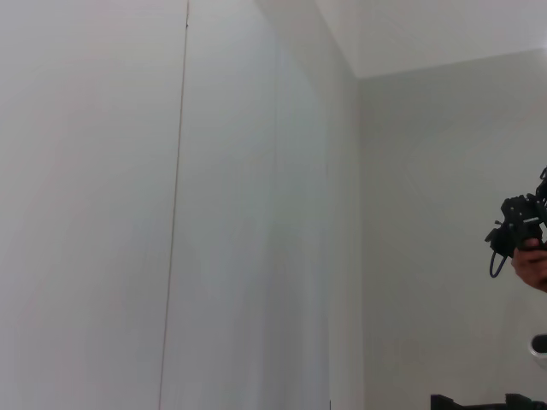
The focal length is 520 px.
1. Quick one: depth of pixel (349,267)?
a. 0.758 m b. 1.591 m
b
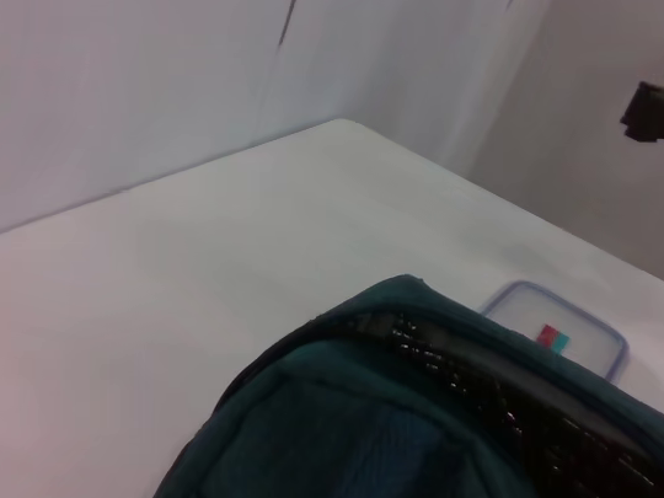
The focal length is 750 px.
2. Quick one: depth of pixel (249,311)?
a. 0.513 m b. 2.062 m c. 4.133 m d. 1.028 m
a
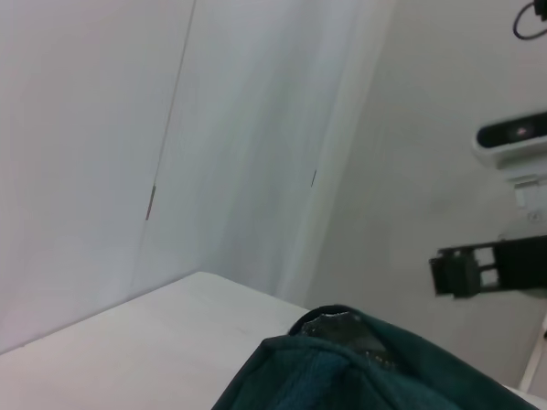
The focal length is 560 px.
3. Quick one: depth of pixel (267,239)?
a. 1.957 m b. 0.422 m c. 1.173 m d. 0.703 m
c
